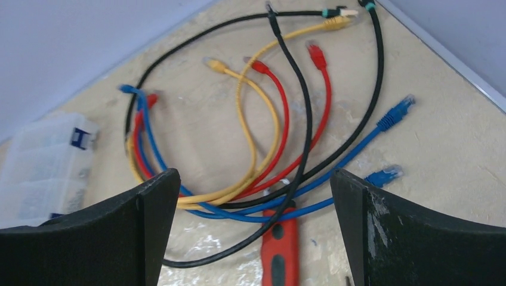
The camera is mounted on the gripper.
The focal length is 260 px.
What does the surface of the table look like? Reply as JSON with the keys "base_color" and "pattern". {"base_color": "beige", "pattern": "mostly plain, with scattered bright specks of reflected light"}
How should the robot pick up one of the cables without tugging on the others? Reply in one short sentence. Grip it gently near a free end and lift slowly, since the cables cross over each other.
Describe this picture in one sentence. Black, blue, red and yellow cables lie in a loose tangle on a pale tabletop, with a red and black object beneath them, a clear plastic box to the left, and two dark gripper fingers in the foreground.
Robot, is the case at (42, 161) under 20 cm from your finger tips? no
